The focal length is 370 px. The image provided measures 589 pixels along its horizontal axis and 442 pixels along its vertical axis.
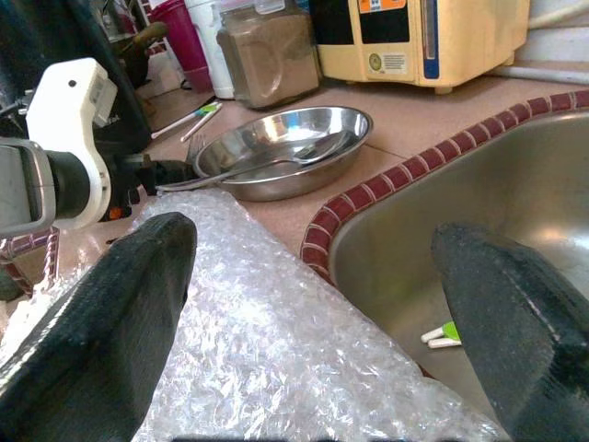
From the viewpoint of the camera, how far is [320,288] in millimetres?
145

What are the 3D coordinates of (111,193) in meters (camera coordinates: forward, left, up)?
(0.270, 0.132, 0.016)

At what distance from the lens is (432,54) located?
354mm

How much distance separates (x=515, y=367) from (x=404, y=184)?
0.759ft

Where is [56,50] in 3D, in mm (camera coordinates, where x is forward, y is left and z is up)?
(414, 265, 186)

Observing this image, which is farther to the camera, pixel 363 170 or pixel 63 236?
pixel 63 236

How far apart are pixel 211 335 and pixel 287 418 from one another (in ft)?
0.165

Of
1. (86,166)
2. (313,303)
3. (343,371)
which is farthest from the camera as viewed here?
(86,166)

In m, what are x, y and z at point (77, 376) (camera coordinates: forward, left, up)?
(0.053, 0.031, -0.023)

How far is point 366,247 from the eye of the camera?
0.282m

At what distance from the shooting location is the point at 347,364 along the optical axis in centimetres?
11.2

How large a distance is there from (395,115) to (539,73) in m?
0.146

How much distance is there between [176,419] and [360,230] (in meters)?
0.185

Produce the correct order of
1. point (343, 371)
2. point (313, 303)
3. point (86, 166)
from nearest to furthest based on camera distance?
point (343, 371) < point (313, 303) < point (86, 166)

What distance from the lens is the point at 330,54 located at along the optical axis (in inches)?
18.98

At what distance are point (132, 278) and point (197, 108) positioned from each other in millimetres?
608

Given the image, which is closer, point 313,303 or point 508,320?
point 508,320

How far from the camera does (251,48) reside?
46.2cm

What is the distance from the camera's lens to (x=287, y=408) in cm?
11.0

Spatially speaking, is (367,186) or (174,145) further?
(174,145)

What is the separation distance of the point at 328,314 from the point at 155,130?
480 mm

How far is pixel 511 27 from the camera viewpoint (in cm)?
36.9

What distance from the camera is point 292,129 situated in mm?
375
